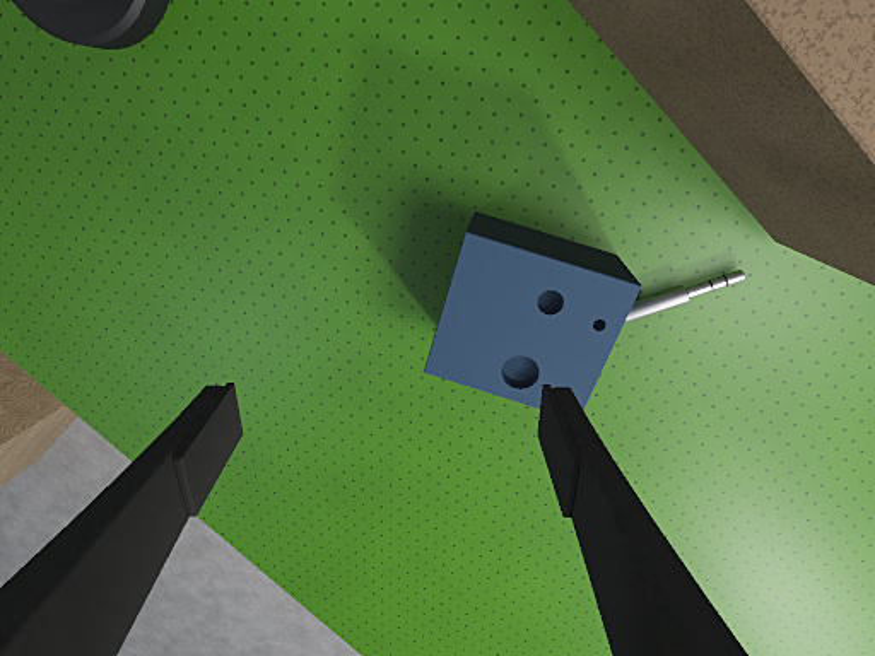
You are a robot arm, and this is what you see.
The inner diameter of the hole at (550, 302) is 0.012 m.
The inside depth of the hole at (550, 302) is 0.009 m.
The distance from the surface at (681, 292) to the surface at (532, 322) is 0.095 m.
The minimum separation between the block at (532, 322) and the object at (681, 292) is 0.008 m.
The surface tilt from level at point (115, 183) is 0 deg.
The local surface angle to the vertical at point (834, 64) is 90 deg.
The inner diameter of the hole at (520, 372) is 0.019 m.
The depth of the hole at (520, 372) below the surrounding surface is 0.009 m.
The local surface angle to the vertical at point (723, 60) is 0 deg.
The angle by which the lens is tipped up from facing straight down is 23 deg.
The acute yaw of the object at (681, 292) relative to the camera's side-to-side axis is 24 deg.
